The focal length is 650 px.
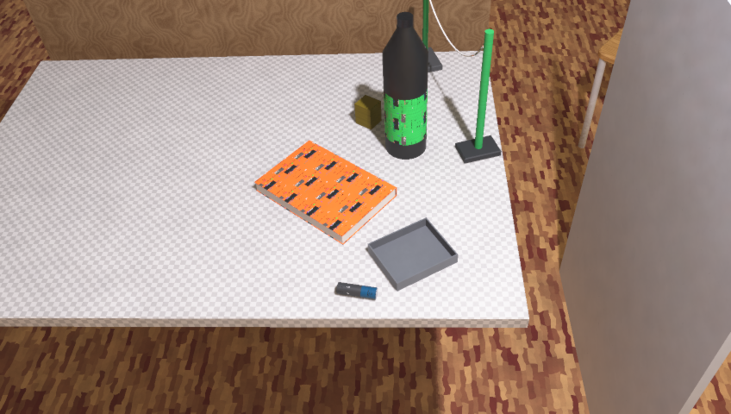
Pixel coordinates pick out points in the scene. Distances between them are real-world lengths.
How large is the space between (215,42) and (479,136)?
0.793m

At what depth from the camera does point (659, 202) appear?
1.382 metres

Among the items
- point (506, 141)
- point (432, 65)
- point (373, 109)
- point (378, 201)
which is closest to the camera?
point (378, 201)

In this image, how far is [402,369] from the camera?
2.059 m

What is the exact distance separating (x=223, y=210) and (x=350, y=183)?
25.9 centimetres

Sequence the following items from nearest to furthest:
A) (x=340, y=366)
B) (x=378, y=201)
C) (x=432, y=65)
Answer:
(x=378, y=201) < (x=432, y=65) < (x=340, y=366)

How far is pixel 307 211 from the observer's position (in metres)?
1.257

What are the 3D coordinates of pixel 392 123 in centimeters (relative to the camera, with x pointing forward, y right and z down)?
(132.4, 5.5, -16.9)

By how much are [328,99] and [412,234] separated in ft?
1.529

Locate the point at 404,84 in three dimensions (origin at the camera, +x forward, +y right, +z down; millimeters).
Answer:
(1242, 75, -233)

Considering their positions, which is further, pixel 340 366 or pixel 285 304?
pixel 340 366

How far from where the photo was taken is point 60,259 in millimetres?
1237

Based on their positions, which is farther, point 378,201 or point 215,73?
point 215,73

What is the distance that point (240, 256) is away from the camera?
48.01 inches

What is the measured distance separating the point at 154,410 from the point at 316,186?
111.2 centimetres

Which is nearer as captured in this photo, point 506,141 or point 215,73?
point 215,73

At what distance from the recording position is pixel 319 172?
133.2 centimetres

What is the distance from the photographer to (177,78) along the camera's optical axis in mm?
1632

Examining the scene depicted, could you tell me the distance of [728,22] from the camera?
108.2 centimetres

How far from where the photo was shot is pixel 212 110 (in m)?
1.532

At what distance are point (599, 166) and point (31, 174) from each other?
142.5 centimetres

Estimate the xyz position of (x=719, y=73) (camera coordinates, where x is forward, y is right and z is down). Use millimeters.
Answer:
(1116, 604, -227)

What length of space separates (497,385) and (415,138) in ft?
3.287
